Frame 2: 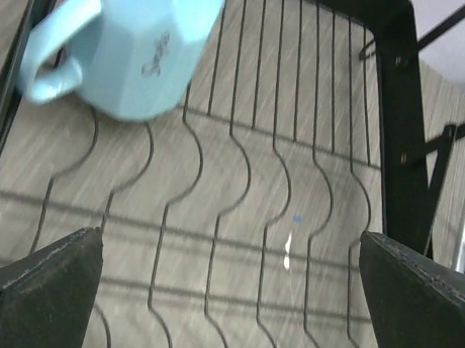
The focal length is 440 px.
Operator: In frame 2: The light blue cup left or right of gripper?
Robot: left
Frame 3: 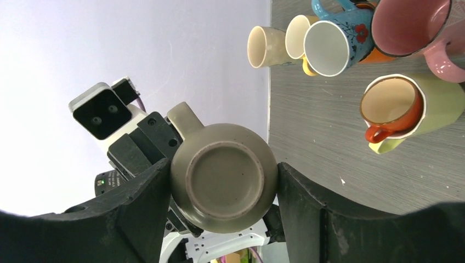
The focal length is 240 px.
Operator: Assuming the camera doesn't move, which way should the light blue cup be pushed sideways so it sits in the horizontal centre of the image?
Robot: left
